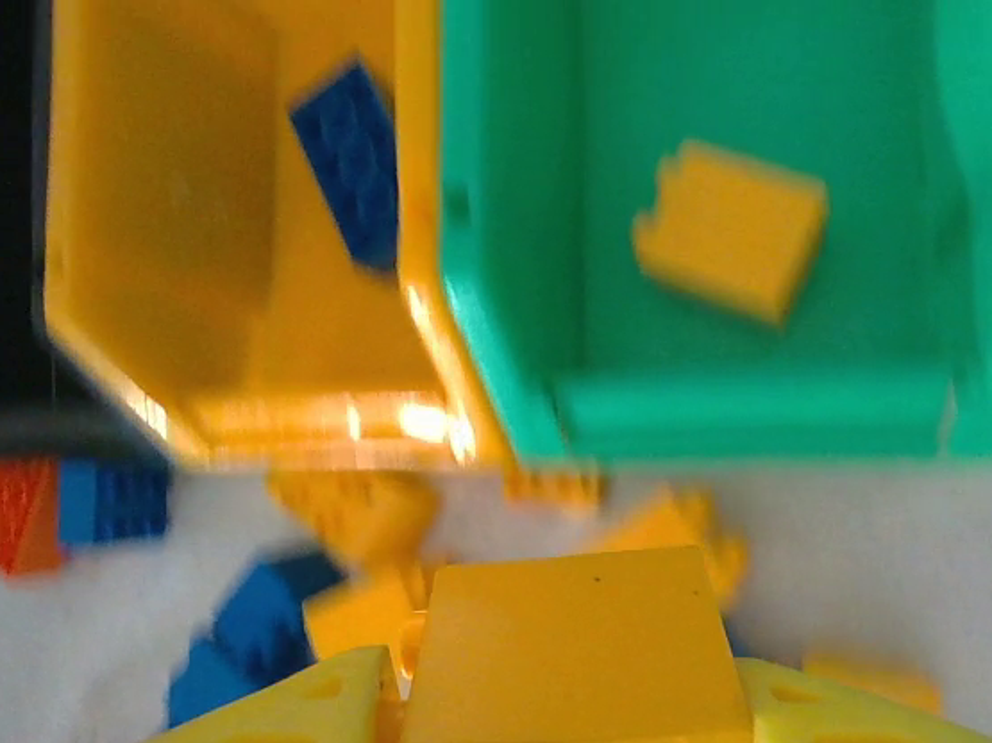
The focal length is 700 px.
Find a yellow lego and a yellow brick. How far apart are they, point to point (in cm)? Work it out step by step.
Yellow lego: at (730, 236), depth ≈ 17.5 cm
Yellow brick: at (580, 724), depth ≈ 7.6 cm
Offset across the image ≈ 9.0 cm
Depth offset = 17.5 - 7.6 = 9.9 cm
Straight-line distance = √(offset across the image² + depth offset²) = √(9.0² + 9.9²) = 13.4 cm
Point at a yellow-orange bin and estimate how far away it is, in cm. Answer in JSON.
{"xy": [210, 295], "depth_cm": 23.4}
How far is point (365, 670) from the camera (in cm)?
8.4
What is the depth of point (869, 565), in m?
0.195
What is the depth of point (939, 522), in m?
0.189
